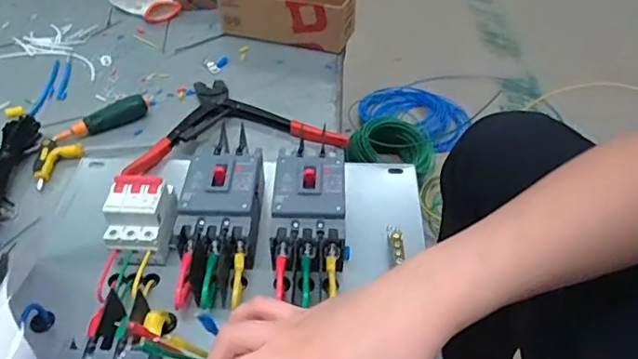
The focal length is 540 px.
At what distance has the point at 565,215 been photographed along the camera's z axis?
37.8 centimetres

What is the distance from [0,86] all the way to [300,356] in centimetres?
78.6

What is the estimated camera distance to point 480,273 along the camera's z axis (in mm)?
351

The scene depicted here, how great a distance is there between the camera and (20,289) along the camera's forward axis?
0.538 metres

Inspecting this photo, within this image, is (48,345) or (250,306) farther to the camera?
(48,345)

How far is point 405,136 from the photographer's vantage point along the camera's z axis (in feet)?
4.425

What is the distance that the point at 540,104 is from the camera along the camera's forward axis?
64.03 inches

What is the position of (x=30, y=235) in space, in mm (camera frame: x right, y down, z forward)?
(-319, 62, 595)

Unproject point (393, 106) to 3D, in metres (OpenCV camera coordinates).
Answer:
(0.212, -0.206, 1.523)

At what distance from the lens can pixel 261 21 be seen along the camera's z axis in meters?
0.927

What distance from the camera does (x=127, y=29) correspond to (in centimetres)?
99.9

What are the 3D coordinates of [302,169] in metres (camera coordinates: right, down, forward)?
(-0.017, -0.010, 0.570)

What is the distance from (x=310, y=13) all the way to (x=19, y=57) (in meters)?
0.512

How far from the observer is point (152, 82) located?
86.8 centimetres

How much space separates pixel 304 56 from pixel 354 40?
84.8 cm

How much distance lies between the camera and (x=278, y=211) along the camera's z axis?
53.6 cm

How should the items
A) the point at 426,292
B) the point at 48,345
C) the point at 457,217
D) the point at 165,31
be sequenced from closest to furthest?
the point at 426,292, the point at 48,345, the point at 457,217, the point at 165,31

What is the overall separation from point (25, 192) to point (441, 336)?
0.572 metres

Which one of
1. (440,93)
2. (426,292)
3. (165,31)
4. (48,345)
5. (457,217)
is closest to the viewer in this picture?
(426,292)

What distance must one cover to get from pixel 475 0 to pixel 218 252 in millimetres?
1974

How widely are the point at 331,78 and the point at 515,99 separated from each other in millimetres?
944

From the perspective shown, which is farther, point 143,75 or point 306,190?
point 143,75

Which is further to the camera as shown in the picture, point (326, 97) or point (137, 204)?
point (326, 97)
